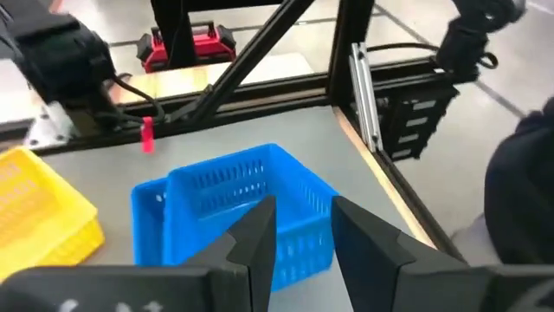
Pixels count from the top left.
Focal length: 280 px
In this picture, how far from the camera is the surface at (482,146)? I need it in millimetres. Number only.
1555
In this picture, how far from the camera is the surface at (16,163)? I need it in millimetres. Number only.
303
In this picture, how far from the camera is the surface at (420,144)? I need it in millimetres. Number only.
589
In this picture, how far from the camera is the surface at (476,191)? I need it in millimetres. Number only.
1351
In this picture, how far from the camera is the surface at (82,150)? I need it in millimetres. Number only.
366
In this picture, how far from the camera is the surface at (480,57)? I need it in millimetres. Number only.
489
